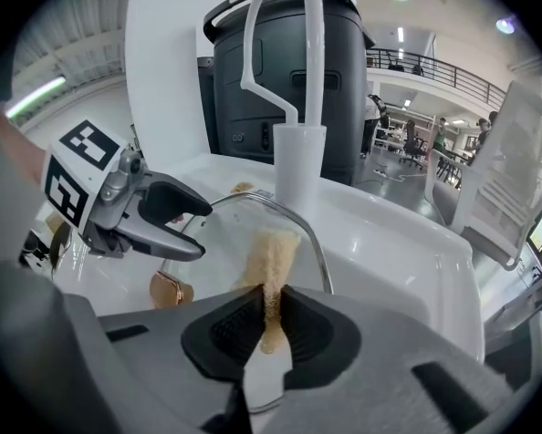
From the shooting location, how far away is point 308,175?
141 millimetres

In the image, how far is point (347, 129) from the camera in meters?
0.31

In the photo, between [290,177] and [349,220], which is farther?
[349,220]

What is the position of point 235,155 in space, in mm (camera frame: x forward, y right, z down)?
(512, -140, -245)

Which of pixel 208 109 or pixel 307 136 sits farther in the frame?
pixel 208 109

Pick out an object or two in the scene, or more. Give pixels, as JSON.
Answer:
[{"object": "dark appliance", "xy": [290, 71]}]

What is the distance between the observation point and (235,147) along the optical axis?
1.610 feet

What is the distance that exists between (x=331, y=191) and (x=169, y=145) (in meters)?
0.52

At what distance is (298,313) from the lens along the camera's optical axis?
0.08m

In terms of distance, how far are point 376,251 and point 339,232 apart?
1.91 inches

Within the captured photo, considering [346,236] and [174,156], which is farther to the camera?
[174,156]

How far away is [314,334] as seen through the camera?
0.205ft

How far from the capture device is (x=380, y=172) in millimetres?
1767

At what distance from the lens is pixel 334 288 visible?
0.13 meters

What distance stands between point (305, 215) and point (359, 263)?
8.6 cm

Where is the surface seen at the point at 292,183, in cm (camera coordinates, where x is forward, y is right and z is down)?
(14.8, 2.4, -3.7)

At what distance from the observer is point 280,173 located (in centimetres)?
15.1

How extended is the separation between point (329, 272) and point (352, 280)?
0.084ft
